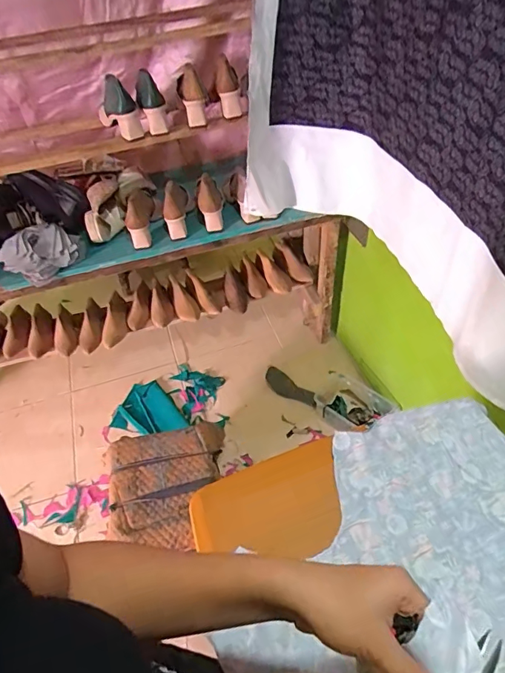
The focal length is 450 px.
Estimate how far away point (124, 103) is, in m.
1.111
